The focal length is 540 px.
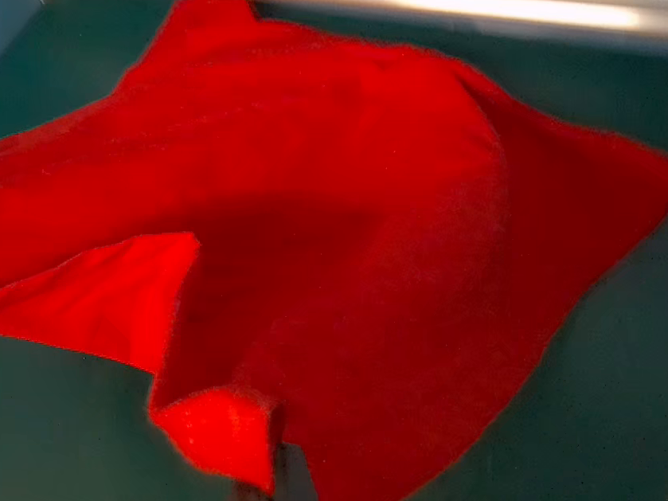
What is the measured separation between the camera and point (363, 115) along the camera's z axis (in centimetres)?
38.7

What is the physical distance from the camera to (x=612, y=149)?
0.391 m

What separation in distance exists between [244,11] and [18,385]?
0.395m

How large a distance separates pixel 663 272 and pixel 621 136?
0.104 m

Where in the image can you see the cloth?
(279, 226)

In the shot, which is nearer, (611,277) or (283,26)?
(611,277)

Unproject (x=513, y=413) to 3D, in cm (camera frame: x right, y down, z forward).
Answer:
(10.6, 9.0, 36.2)

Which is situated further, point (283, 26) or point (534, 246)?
point (283, 26)

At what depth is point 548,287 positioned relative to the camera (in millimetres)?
375

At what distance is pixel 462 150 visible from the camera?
370 mm

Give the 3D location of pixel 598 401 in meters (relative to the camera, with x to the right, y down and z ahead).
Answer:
(0.153, 0.080, 0.357)

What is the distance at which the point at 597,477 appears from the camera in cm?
34.1

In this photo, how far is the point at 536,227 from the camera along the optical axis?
37.6 centimetres

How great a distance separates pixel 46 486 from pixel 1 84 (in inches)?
19.93

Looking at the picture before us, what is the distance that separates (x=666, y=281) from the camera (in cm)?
37.9

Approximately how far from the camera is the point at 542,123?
38.8 cm

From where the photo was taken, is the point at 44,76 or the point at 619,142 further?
the point at 44,76

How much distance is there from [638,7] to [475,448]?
296mm
